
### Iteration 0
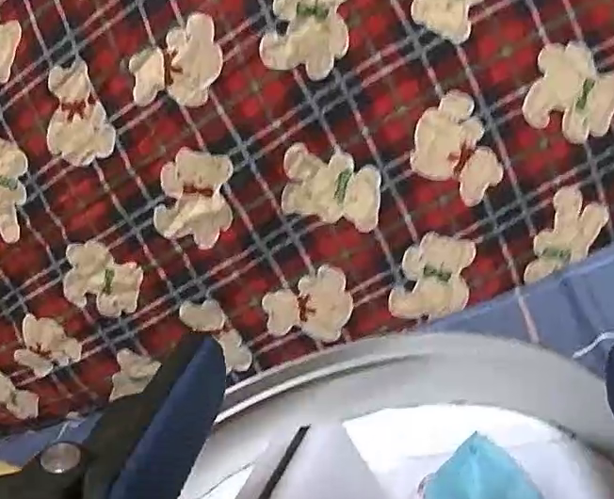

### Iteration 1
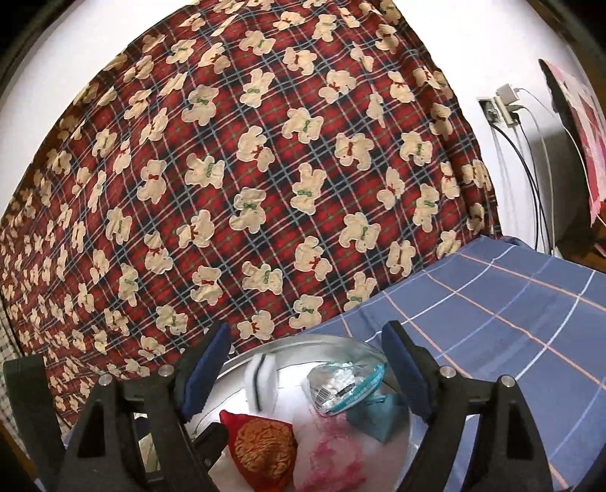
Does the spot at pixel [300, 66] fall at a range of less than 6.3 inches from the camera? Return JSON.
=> {"result": false}
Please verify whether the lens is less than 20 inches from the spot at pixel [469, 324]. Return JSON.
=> {"result": true}
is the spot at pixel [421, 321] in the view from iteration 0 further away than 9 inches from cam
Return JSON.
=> {"result": true}
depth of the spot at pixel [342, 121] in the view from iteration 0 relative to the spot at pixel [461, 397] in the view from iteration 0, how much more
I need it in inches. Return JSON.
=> {"result_in": 4.2}
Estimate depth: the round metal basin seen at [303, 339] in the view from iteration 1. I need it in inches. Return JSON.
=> {"result_in": 10.9}
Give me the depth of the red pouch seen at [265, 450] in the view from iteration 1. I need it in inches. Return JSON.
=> {"result_in": 5.6}
